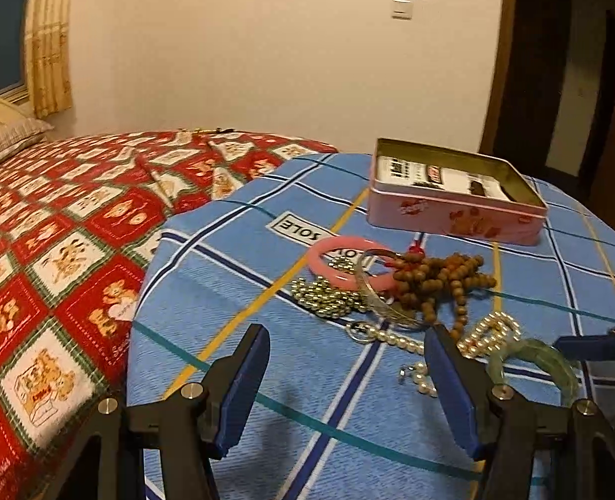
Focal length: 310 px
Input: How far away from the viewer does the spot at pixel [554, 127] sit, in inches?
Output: About 82.5 in.
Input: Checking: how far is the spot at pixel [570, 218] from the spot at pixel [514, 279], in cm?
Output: Somewhere around 21.6 cm.
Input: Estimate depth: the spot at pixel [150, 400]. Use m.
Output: Approximately 0.136 m.
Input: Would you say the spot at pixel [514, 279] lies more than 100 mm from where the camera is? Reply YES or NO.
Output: YES.
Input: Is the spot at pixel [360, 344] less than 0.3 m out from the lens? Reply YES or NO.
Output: YES.
